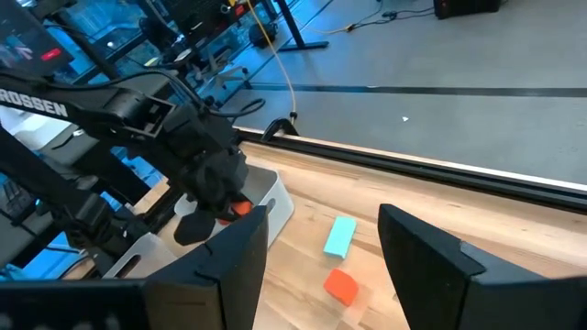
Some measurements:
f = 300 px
the red block located at column 341, row 285 from gripper fingertips: 29.4cm
L/R of the teal block located at column 339, row 239 w.r.t. gripper: right
remaining TCP advance to the teal block located at column 339, row 239: 27.4cm
